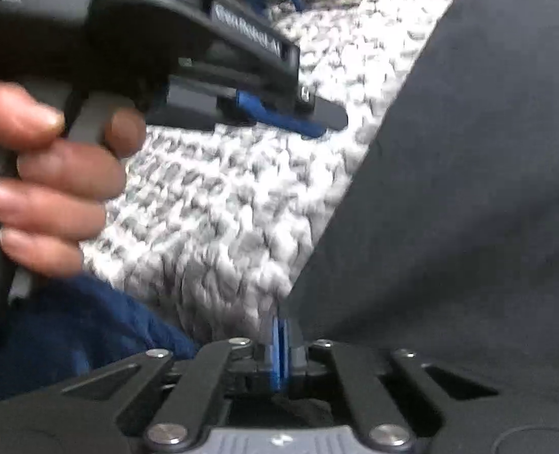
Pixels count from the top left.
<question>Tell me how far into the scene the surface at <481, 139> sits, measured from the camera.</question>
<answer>The surface at <481, 139> sits about 21.2 cm away.</answer>
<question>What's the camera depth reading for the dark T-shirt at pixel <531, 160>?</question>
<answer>18.8 cm, roughly.</answer>
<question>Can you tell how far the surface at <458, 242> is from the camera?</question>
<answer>Roughly 18.4 cm from the viewpoint.</answer>
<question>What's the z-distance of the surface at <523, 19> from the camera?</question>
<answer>Somewhere near 25.9 cm.</answer>
